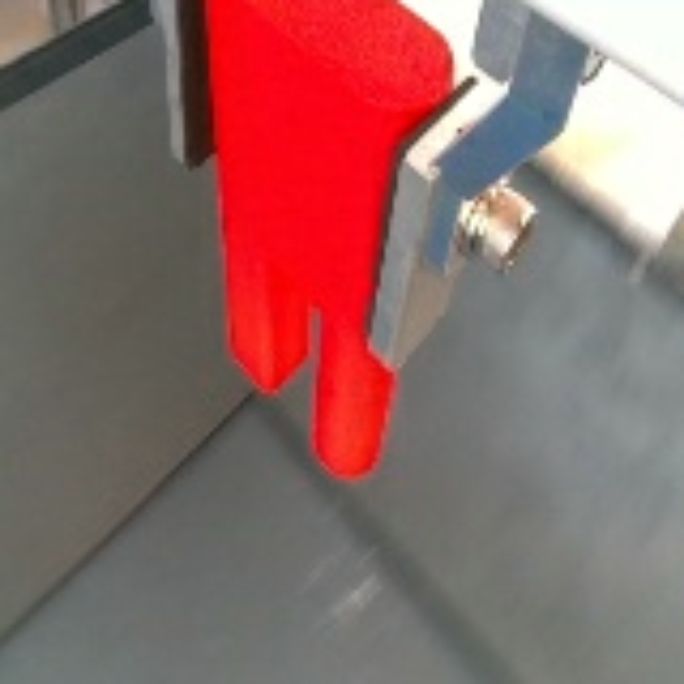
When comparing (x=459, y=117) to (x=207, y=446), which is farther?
(x=207, y=446)

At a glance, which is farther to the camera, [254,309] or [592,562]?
[592,562]

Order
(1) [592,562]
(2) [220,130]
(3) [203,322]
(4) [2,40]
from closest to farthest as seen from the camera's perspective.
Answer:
(2) [220,130] < (1) [592,562] < (3) [203,322] < (4) [2,40]

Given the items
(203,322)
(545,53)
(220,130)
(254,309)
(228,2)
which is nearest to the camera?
(545,53)

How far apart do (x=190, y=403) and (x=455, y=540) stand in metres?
0.191

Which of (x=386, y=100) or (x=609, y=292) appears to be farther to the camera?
(x=609, y=292)

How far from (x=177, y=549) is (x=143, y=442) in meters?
0.059

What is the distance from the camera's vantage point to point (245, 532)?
0.455m

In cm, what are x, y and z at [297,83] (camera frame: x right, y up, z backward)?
(-0.8, 3.5, -12.2)

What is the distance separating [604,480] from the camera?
0.419 meters

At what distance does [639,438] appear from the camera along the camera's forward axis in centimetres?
41.5

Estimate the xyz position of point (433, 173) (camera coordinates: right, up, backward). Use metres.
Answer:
(0.014, 0.020, -0.107)

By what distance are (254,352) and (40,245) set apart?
257mm

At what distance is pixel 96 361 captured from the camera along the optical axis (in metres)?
0.415

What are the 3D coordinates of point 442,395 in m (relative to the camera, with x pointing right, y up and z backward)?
(0.065, -0.026, -0.452)

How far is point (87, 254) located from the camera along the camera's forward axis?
408mm

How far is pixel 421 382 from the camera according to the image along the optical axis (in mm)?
457

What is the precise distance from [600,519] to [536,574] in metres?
0.045

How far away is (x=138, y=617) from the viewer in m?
0.412

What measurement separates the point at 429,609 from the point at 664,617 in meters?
0.136

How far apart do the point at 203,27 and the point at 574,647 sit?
0.378 metres

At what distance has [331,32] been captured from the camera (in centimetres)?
11.8

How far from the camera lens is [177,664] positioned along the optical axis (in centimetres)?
40.4
